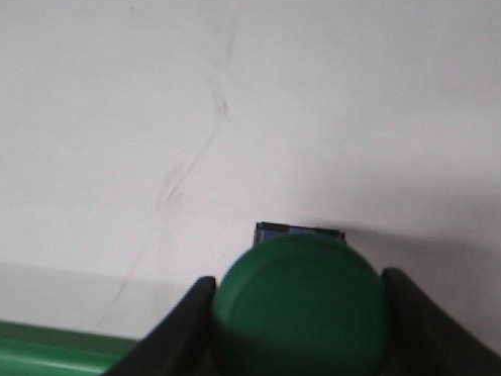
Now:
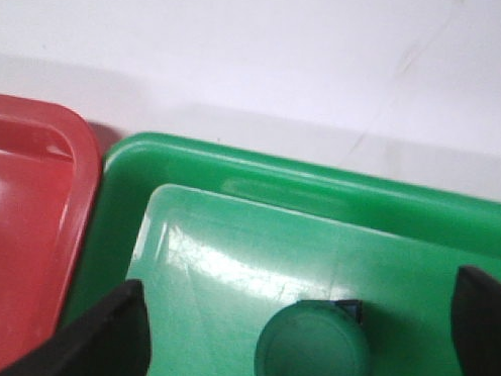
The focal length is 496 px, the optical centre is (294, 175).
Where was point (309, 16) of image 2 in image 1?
[57, 138]
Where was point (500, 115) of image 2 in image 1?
hidden
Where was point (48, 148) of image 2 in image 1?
out of view
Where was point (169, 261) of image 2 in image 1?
out of view
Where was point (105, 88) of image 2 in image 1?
out of view
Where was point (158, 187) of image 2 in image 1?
out of view
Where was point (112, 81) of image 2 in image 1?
out of view
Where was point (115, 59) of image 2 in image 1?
out of view
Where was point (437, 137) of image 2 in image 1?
hidden
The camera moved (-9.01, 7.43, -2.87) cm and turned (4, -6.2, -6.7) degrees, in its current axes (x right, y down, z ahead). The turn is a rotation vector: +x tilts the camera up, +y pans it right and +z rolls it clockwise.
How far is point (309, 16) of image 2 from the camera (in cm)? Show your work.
In image 1: (57, 138)
Lens distortion: small
Corrected for the turn = (57, 138) rotated by (-4, 6.2, 6.7) degrees = (124, 150)
Parallax in x = 124 - 309 = -185 px
Pixels from centre = 124 - 294 = -170 px
Depth = (focal length * move right - pixels from centre * move ahead) / parallax = (496 * (-9.01) - (-170) * (-2.87)) / (-185) = (-4468.96 - 487.9) / (-185) = -4956.86 / (-185) = 26.8 cm
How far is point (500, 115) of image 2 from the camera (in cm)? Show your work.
In image 1: hidden, so can't triangulate
Estimated depth: about 24.1 cm
